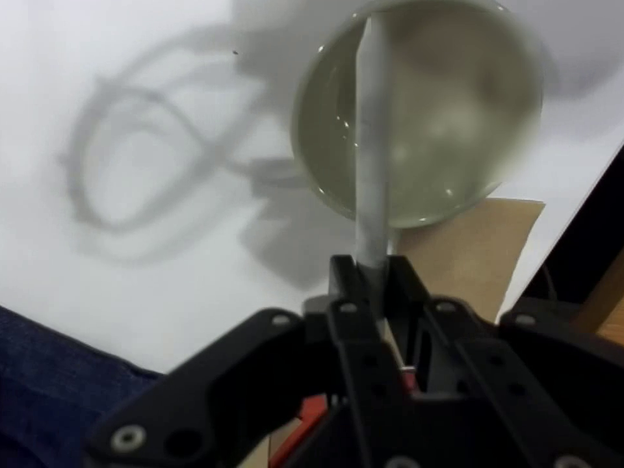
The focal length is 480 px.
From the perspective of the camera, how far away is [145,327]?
0.408 meters

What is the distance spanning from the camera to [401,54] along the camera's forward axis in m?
0.287

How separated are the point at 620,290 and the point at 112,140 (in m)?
0.440

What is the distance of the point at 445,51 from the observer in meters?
0.280

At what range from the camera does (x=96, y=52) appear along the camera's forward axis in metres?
0.279

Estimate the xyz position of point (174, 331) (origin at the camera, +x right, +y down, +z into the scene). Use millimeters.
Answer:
(-121, 86, 412)

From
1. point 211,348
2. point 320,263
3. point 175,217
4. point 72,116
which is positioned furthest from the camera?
point 320,263

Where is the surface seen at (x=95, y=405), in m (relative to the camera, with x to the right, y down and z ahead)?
(-0.203, 0.161, 0.434)

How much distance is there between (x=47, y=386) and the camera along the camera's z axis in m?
0.415

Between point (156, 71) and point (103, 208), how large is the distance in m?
0.112

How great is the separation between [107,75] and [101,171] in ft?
0.224

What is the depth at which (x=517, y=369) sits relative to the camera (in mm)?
98

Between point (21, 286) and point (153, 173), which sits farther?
point (21, 286)

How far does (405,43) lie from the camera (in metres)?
0.282

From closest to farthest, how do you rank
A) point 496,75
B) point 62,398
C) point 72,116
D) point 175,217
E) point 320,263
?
point 496,75
point 72,116
point 175,217
point 320,263
point 62,398

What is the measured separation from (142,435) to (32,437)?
1.463 ft

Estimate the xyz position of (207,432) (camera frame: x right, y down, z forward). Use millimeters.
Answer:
(-19, 36, 85)

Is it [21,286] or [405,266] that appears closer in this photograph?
[405,266]

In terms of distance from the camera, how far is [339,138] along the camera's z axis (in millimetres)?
298

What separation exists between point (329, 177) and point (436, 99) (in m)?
0.087

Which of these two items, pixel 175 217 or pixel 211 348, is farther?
pixel 175 217

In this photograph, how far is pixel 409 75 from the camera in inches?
11.63

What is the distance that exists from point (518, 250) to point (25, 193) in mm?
381
